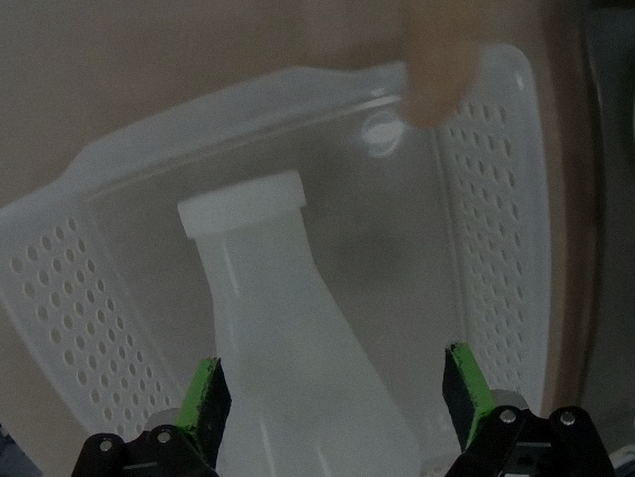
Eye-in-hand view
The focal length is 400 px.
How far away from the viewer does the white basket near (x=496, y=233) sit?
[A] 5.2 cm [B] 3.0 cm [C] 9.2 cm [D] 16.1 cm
[D] 16.1 cm
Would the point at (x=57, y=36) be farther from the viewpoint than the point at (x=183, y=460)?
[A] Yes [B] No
[A] Yes
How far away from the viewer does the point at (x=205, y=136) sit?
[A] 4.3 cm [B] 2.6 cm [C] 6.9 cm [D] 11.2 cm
[D] 11.2 cm
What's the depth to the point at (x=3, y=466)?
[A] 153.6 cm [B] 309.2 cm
[A] 153.6 cm
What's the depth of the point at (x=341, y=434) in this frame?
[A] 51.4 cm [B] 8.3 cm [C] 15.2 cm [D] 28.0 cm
[C] 15.2 cm
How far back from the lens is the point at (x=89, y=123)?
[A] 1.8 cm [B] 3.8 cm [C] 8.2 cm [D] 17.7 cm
[D] 17.7 cm
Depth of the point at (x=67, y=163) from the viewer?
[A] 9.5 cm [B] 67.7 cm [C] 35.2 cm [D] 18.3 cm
[D] 18.3 cm
